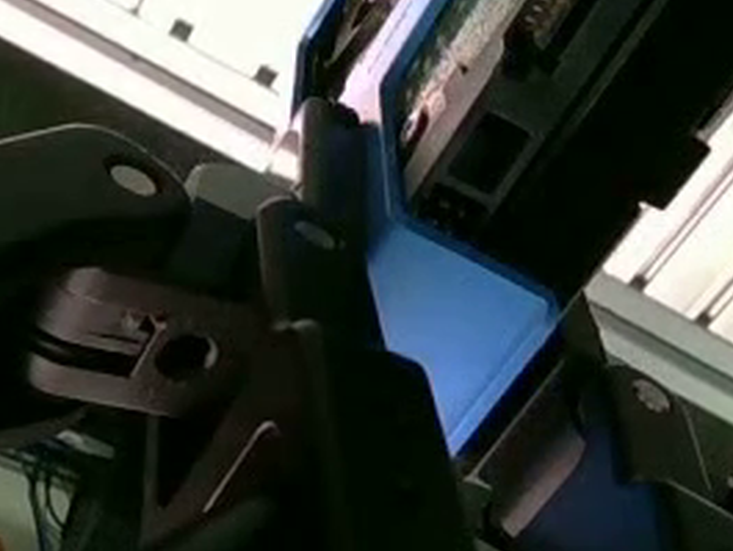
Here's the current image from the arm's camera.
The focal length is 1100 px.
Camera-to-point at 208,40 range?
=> 45.9 centimeters.
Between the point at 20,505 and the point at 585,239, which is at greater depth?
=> The point at 20,505.
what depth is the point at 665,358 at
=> 53.7 centimeters.
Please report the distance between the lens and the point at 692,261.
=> 51.0 centimeters.
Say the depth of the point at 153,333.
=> 11.2 centimeters.
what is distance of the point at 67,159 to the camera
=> 10.8 centimeters.
